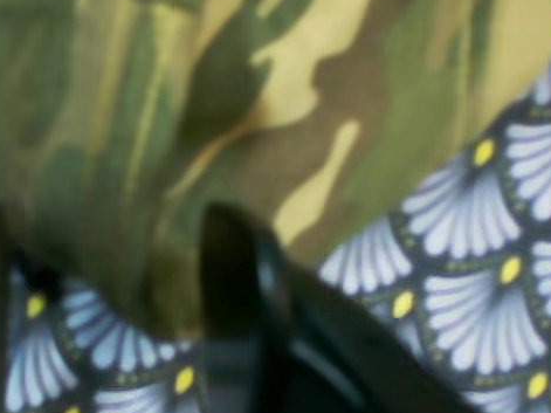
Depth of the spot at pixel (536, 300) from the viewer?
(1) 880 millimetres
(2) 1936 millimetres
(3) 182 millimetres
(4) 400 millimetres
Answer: 3
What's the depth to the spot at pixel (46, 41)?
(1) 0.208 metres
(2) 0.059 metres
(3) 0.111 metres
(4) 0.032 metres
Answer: 3
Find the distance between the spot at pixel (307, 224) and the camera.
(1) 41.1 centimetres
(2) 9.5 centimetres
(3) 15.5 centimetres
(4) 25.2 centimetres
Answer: 3
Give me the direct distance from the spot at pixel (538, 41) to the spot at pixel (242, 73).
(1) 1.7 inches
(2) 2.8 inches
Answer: 2
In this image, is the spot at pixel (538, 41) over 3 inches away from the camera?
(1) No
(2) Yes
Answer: 2
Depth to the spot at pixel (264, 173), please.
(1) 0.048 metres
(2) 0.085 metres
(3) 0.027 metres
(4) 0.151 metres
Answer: 4
